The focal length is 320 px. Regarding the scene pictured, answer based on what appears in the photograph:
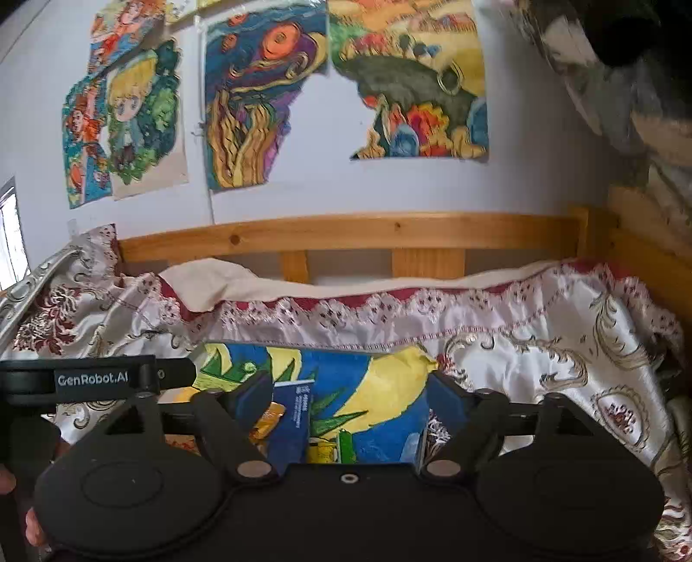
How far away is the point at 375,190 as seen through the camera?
0.539 meters

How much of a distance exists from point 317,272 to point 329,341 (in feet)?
0.476

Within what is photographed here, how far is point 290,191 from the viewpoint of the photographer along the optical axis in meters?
0.564

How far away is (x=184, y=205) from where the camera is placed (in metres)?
0.606

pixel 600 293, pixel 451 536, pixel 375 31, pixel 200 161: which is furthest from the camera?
pixel 200 161

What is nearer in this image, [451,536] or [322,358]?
[451,536]

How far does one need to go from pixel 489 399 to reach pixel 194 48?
29.78 inches

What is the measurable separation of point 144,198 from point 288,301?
470 mm

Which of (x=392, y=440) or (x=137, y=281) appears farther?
(x=137, y=281)

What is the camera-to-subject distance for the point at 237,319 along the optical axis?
510 millimetres

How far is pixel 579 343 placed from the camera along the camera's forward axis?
29.6cm

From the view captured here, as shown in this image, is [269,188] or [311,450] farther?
[269,188]

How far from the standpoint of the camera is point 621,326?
245mm

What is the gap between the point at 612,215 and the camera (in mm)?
391

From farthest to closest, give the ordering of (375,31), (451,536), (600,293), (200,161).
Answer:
1. (200,161)
2. (375,31)
3. (600,293)
4. (451,536)

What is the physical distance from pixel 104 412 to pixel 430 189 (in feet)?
2.045

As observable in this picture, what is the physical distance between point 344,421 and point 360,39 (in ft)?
1.948

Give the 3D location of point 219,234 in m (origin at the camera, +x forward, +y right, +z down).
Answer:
(0.552, -0.238, -0.117)

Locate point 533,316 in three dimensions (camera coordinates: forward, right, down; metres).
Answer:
(0.377, 0.241, 0.023)

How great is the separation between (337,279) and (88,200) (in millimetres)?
742

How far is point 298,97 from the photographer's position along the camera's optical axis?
491mm

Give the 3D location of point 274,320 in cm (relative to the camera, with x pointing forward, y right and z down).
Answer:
(47.5, -11.3, 3.4)

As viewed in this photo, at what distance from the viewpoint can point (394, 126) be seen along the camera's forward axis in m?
0.490
